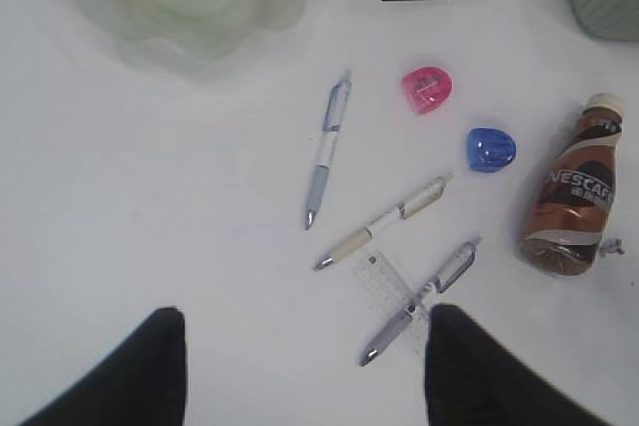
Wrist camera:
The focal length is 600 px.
What's the grasp width for the pink sharpener?
Answer:
4.0 centimeters
Estimate depth: the pink sharpener.
Answer:
53.2 centimeters
